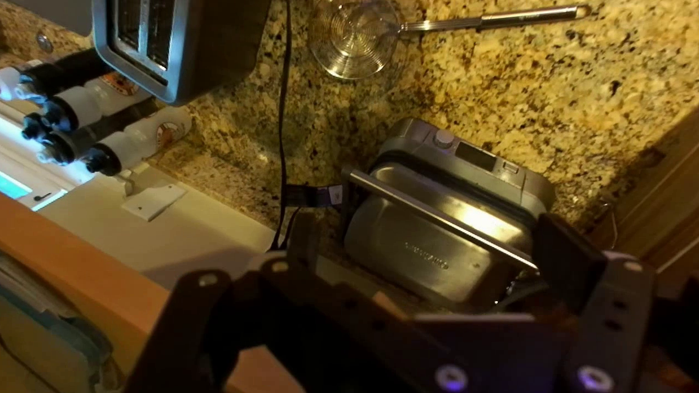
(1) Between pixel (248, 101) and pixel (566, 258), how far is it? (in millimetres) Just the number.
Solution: 799
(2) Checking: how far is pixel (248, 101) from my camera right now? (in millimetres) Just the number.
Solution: 850
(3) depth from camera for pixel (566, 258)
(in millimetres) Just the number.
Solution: 136
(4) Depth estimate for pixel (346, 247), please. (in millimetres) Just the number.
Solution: 754
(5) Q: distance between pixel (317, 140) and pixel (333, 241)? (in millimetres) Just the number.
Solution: 219
